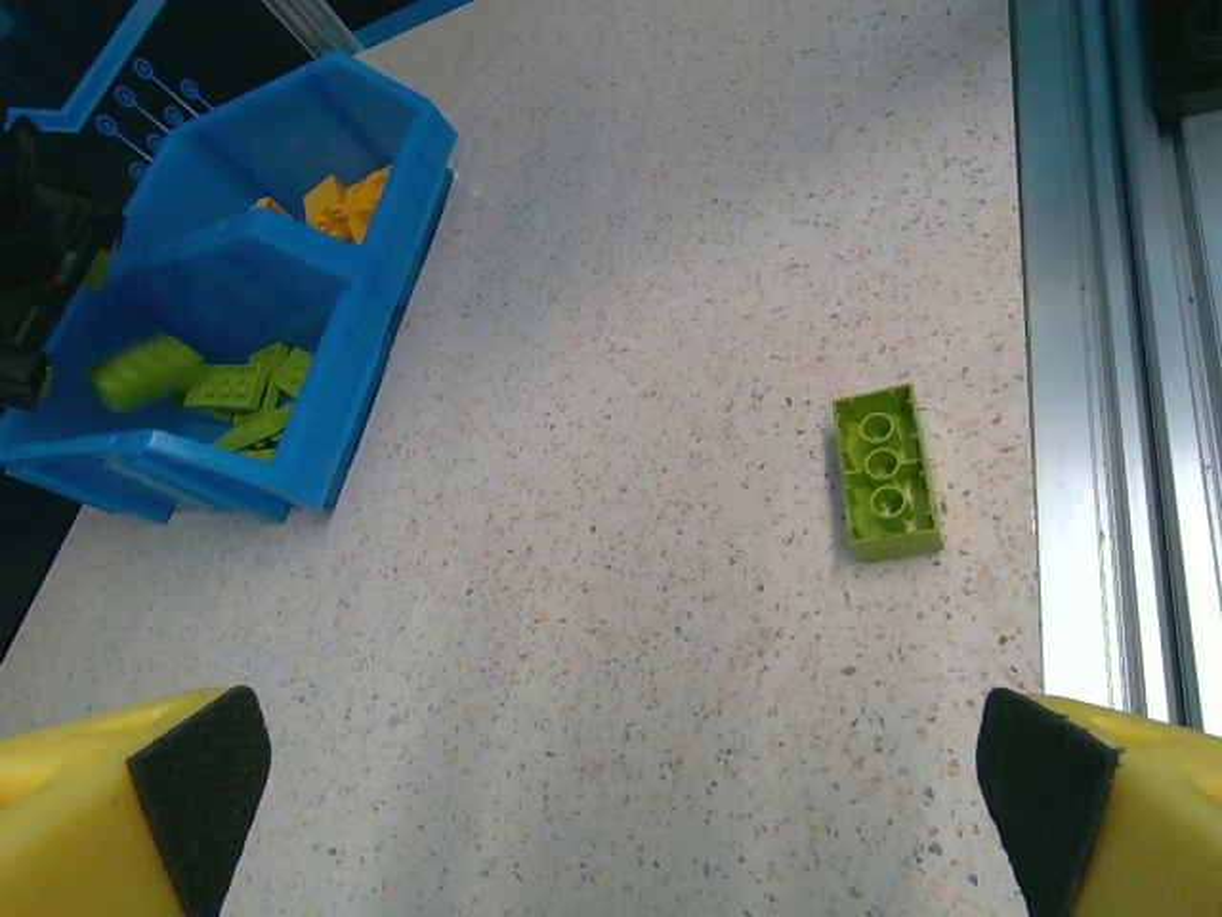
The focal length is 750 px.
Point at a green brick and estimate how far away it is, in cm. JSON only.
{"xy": [881, 444], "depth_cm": 28.9}
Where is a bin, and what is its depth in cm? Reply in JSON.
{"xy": [222, 276], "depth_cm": 48.9}
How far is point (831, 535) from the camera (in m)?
0.304
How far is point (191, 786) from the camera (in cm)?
7.9
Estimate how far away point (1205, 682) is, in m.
0.228
